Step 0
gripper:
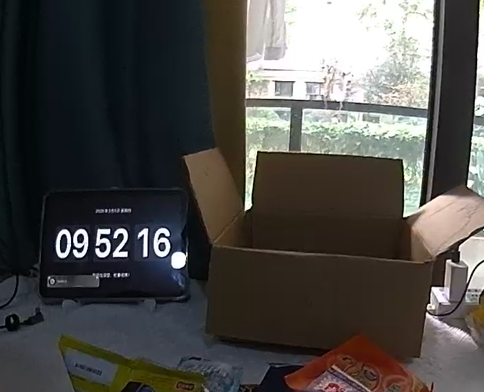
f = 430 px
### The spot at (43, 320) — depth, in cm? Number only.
57.2

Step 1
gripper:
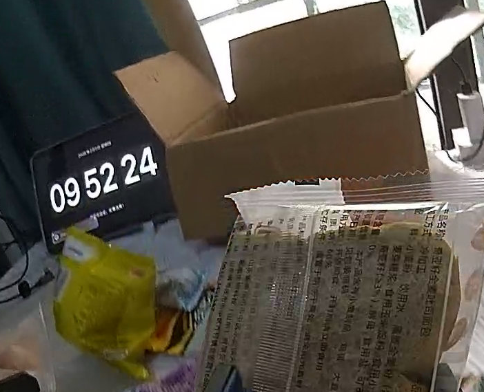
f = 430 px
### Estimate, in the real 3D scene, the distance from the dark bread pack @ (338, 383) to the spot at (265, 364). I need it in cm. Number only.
2.1

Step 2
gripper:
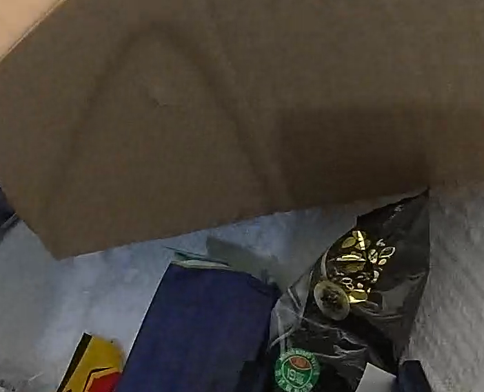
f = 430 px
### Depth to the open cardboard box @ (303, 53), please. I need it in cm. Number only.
11.9

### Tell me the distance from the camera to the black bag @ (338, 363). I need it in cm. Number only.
10.3

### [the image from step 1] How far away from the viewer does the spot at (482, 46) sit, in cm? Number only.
173.1

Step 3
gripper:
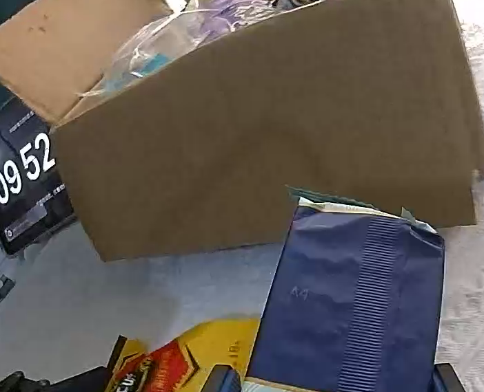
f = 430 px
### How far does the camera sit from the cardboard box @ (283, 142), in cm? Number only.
20.7

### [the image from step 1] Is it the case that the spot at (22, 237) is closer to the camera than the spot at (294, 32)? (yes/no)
No

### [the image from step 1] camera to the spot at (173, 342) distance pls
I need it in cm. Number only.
34.6

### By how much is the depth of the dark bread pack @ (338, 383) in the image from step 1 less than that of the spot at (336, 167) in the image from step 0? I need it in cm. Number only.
65.0

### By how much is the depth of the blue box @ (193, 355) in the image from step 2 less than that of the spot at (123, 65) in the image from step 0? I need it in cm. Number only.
51.8

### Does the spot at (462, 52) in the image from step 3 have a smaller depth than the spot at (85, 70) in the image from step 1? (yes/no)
Yes

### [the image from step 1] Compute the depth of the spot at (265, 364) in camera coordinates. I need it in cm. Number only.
10.3

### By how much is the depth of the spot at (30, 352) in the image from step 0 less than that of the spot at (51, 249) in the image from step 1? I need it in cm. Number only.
16.0

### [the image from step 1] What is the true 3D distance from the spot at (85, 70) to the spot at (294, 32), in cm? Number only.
33.9

